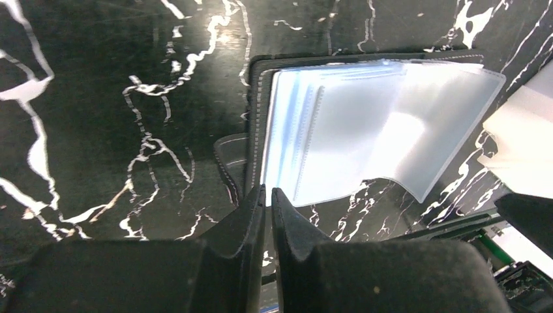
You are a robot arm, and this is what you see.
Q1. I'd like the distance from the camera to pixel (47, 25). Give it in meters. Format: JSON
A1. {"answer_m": 0.094}

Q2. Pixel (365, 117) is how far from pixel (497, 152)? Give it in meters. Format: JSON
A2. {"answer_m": 0.146}

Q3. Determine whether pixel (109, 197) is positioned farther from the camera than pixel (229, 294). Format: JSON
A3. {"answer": true}

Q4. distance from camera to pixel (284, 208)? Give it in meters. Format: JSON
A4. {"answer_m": 0.109}

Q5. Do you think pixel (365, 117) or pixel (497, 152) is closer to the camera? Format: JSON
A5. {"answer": "pixel (365, 117)"}

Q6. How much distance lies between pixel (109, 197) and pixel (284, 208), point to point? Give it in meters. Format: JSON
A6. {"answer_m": 0.100}

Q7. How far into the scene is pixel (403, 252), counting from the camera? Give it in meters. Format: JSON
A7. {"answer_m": 0.033}

